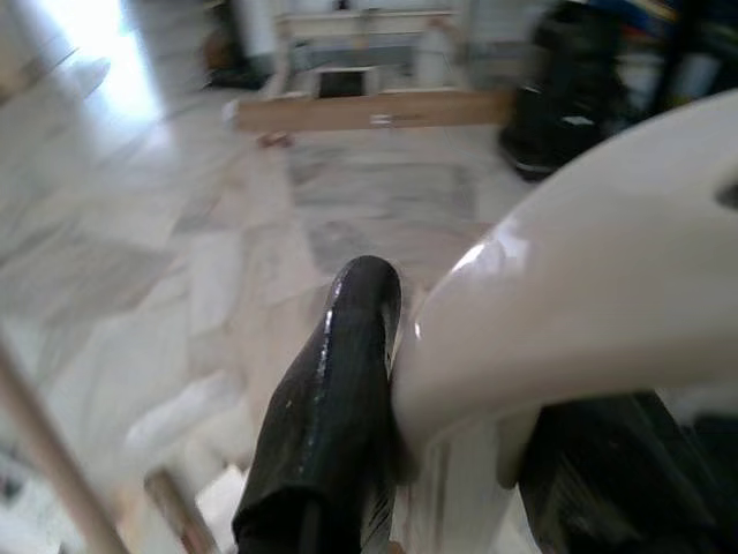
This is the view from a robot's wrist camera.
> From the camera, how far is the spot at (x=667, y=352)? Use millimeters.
61 millimeters
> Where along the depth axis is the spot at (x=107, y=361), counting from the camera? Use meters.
0.956 meters
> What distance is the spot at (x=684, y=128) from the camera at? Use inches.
2.6 inches
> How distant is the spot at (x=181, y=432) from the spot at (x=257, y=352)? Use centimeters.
20.4 centimeters
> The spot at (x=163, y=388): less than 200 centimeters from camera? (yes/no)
yes
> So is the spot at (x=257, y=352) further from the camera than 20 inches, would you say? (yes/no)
yes
